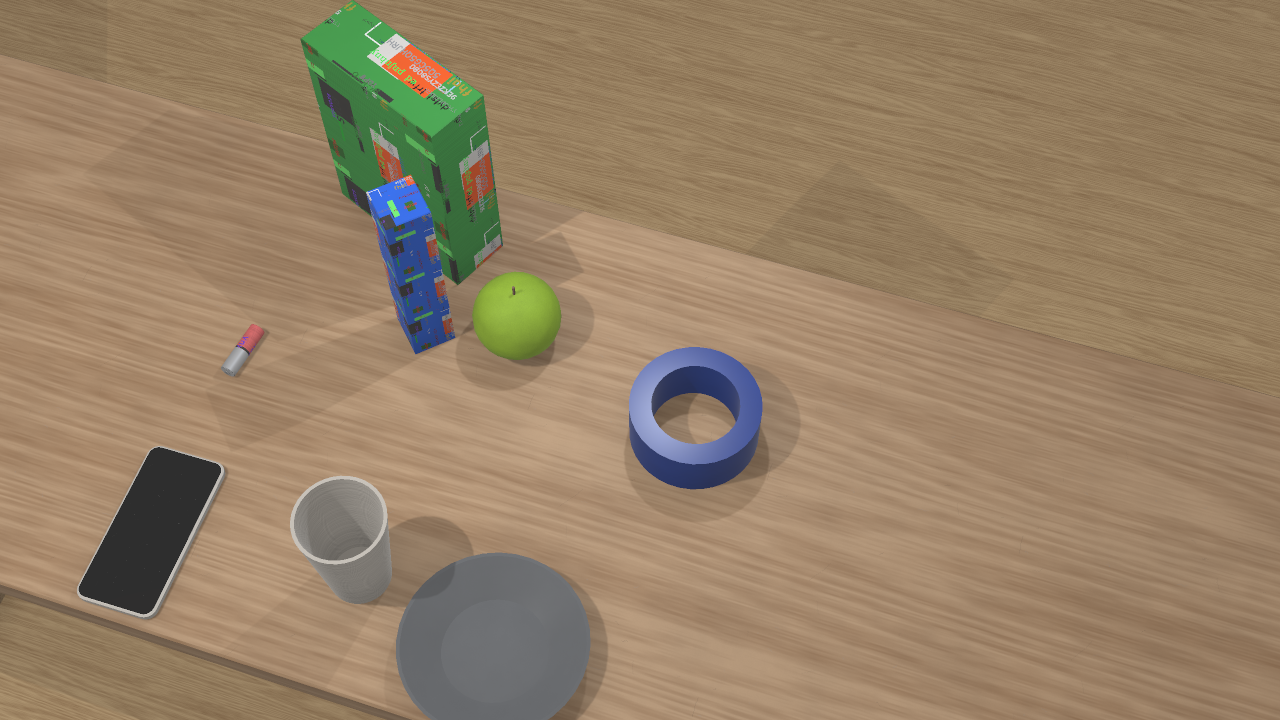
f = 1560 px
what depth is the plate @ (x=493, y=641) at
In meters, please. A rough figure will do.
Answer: about 1.3 m
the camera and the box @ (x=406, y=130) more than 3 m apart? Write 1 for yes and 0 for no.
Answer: 0
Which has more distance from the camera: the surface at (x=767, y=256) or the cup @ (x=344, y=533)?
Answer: the surface at (x=767, y=256)
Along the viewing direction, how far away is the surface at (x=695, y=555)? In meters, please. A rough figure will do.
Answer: about 1.3 m
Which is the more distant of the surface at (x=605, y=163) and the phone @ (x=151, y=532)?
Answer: the surface at (x=605, y=163)
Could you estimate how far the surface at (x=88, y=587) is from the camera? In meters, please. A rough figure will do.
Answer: about 1.3 m
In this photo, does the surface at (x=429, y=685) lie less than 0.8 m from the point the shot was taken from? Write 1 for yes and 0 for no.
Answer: 0
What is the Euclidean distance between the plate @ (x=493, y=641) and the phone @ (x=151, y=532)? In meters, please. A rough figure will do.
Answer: about 0.3 m
